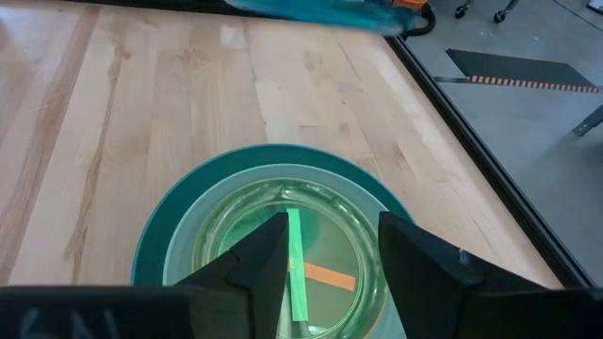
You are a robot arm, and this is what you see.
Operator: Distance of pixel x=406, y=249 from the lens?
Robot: 8.2 centimeters
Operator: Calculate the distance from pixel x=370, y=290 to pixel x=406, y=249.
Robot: 18.4 centimeters
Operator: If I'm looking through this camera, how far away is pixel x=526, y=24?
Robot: 334.3 centimeters
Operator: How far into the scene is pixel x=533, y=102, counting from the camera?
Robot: 243.1 centimeters
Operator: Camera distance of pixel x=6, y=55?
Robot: 39.8 centimeters
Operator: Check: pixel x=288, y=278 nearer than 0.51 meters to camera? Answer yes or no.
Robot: yes
